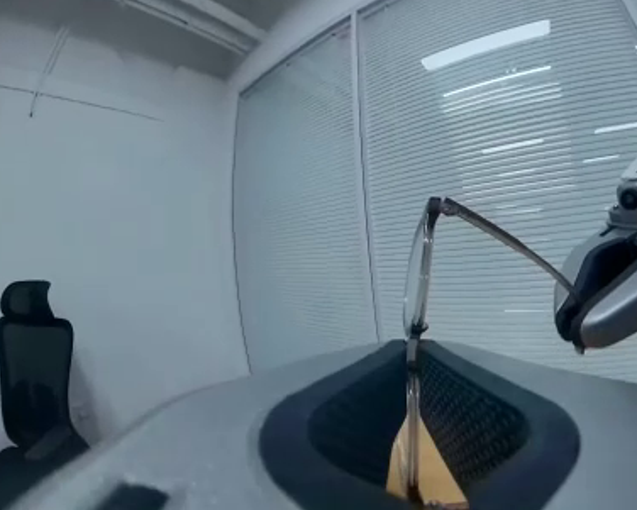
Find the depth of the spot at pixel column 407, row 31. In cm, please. approximately 79.1 cm
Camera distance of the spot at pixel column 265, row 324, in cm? approximately 160.7 cm
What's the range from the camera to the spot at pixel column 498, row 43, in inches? approximately 21.1 in
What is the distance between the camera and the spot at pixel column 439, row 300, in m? approximately 0.803 m
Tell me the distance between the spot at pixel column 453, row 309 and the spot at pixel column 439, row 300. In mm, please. approximately 55 mm
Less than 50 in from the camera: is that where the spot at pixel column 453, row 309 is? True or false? true
